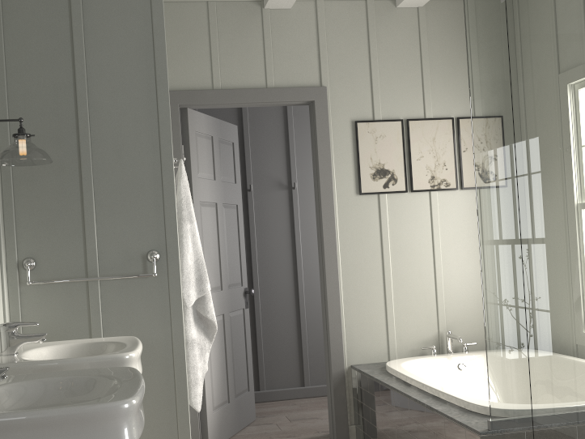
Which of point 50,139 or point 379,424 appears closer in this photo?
point 50,139

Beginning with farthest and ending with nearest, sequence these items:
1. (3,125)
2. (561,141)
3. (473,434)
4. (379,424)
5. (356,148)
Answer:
(356,148) > (379,424) > (3,125) > (473,434) > (561,141)

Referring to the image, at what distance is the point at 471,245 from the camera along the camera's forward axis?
4652 mm

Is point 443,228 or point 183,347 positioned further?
point 443,228

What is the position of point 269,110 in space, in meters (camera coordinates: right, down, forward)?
(-0.18, -0.87, 5.75)

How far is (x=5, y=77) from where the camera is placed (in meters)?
3.10

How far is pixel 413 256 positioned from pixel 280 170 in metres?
1.59

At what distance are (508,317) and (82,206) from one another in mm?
1844

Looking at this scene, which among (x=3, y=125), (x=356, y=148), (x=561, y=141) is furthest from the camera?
(x=356, y=148)

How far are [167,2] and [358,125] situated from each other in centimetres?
139

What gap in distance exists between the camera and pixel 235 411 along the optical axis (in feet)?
15.4

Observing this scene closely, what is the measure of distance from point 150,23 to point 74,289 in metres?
1.25

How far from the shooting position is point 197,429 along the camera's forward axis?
4.20 meters

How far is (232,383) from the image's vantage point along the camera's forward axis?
15.4ft

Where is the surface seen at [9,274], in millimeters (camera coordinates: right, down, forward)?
(-1242, 242, 3061)

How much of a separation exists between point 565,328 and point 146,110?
1.97m

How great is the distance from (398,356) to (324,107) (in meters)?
1.62

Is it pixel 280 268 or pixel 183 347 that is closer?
pixel 183 347

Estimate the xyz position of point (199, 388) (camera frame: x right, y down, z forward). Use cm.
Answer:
(-44, 80, 336)

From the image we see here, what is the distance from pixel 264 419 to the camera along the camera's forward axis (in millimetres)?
5037

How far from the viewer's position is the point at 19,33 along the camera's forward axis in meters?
3.13

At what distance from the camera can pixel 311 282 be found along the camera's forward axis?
5761 mm

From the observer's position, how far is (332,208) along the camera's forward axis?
444cm
